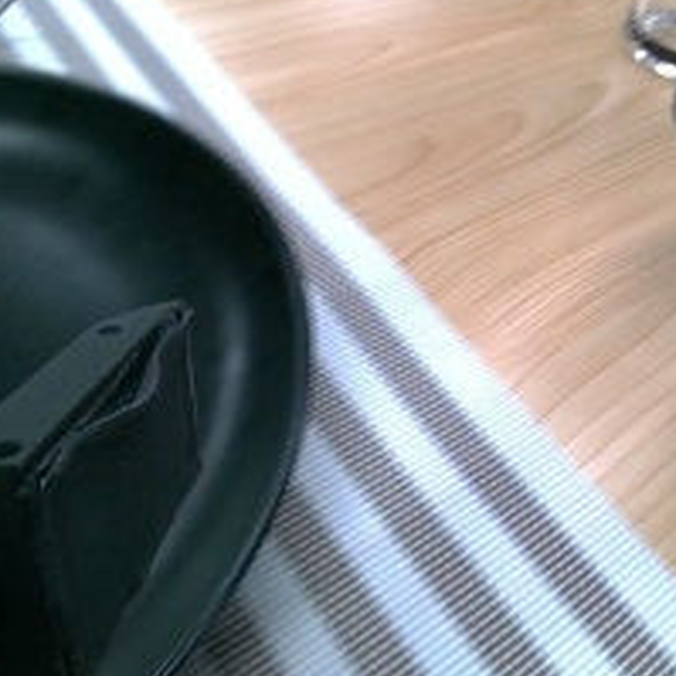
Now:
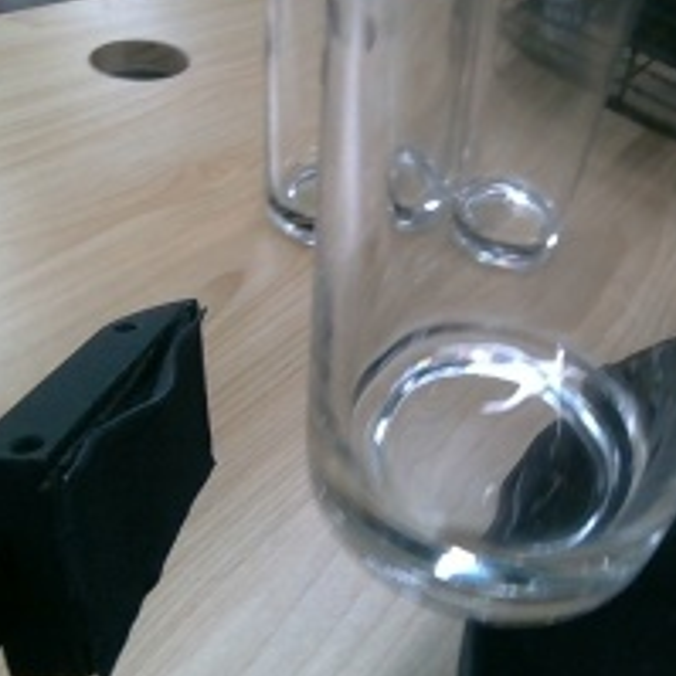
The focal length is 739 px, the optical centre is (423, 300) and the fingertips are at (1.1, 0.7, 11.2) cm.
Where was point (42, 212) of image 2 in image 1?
[441, 12]
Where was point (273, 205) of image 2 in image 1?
[632, 35]
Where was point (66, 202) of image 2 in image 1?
[459, 8]
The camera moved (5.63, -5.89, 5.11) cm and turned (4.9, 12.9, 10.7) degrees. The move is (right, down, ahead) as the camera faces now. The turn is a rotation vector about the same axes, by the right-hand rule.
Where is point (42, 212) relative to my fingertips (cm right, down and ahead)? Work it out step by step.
Same point in image 1: (441, 12)
Lens distortion: small
Corrected for the turn = (441, 12) rotated by (-4.9, -12.9, -10.7) degrees = (227, 93)
Shift in x = 227 - 42 = 185 px
Pixels from centre = 227 - 423 = -196 px
Depth = (focal length * move right - pixels from centre * move ahead) / shift = (739 * 5.63 - (-196) * 5.11) / 185 = (4160.57 - (-1001.56)) / 185 = 5162.13 / 185 = 27.9 cm
Right of the camera = (x - centre x) * depth / focal length = (42 - 423) * 27.9 / 739 = -14.4 cm
Down from the camera = (y - centre y) * depth / focal length = (212 - 300) * 27.9 / 739 = -3.3 cm
From the fingertips = (right, down, depth) - fingertips = (-14.4, -3.3, 27.9) - (1.1, 0.7, 11.2) = (-15.5, -4.0, 16.7) cm
Between the fingers? no
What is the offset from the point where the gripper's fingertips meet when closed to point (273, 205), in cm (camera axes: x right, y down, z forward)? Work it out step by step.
Same point in image 1: (632, 35)
Lens distortion: small
Corrected for the turn = (632, 35) rotated by (-4.9, -12.9, -10.7) degrees = (414, 94)
Shift in x = 414 - 273 = 141 px
Pixels from centre = 414 - 423 = -9 px
Depth = (focal length * move right - pixels from centre * move ahead) / shift = (739 * 5.63 - (-9) * 5.11) / 141 = (4160.57 - (-45.99)) / 141 = 4206.56 / 141 = 29.8 cm
Right of the camera = (x - centre x) * depth / focal length = (273 - 423) * 29.8 / 739 = -6.0 cm
Down from the camera = (y - centre y) * depth / focal length = (205 - 300) * 29.8 / 739 = -3.8 cm
From the fingertips = (right, down, depth) - fingertips = (-6.0, -3.8, 29.8) - (1.1, 0.7, 11.2) = (-7.1, -4.5, 18.6) cm
Between the fingers? no
